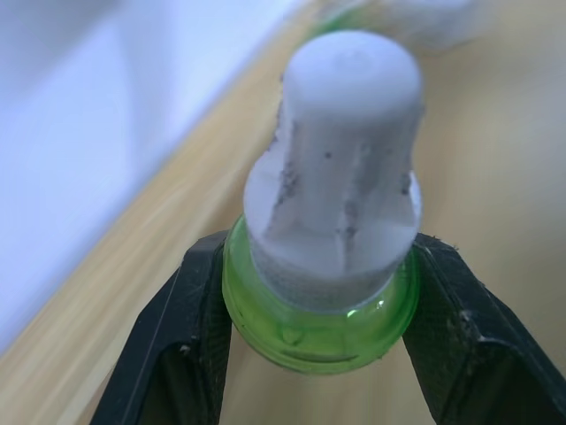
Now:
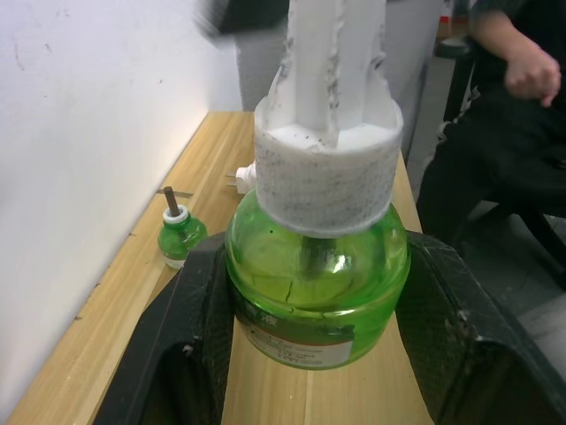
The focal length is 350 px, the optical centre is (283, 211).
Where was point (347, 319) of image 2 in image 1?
moved
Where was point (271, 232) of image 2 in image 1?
moved
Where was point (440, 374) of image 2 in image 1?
on the gripper
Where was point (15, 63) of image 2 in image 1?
out of view
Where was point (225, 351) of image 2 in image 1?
on the gripper
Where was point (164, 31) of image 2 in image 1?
out of view
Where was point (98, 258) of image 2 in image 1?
[232, 60]
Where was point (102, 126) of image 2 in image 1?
out of view
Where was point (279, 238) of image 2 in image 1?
moved
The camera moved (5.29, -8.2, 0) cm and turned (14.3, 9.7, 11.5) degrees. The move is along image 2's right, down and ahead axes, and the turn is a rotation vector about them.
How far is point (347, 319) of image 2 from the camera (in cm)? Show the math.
Match in image 1: it moved, so can't triangulate
Depth ≈ 6.7 cm
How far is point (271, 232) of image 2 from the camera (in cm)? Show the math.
Match in image 1: it moved, so can't triangulate
Depth ≈ 6.9 cm
